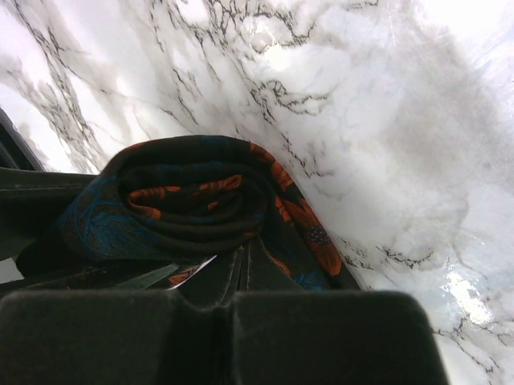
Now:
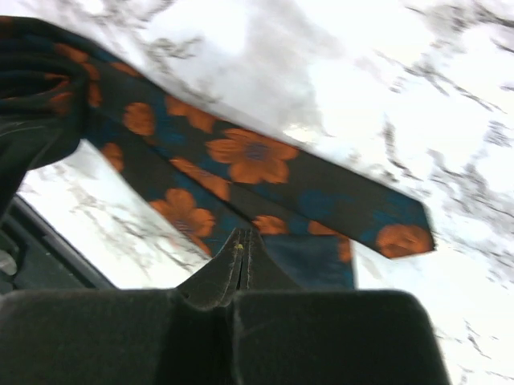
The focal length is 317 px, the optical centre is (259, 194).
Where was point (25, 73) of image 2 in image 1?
moved
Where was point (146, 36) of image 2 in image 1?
[254, 74]
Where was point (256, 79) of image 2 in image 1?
[390, 171]
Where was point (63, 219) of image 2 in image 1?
hidden
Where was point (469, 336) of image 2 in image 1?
out of view
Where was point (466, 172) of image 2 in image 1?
out of view
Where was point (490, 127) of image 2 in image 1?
out of view
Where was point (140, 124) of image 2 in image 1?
hidden
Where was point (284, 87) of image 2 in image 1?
[426, 193]
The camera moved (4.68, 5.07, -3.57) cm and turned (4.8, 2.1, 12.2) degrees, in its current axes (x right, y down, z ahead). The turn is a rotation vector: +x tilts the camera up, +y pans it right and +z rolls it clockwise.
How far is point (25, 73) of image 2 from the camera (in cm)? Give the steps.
In image 1: it moved, so can't triangulate
Depth ≈ 17.3 cm
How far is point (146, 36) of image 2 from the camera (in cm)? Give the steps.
In image 1: (254, 74)
Lens distortion: small
With the camera's turn undone = (254, 74) rotated by (-4.8, -2.1, -12.2) degrees = (221, 108)
Shift in x = 221 − 146 = 75 px
Pixels from centre = 221 − 259 = -38 px
Depth = (focal length × move right − pixels from centre × move ahead) / shift = (317 × 4.68 − (-38) × (-3.57)) / 75 = (1483.56 − 135.66) / 75 = 1347.9 / 75 = 18.0 cm
